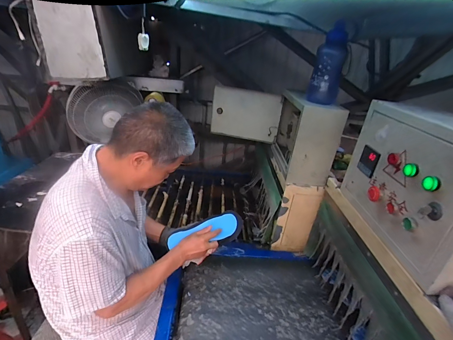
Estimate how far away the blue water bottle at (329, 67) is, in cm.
99.6
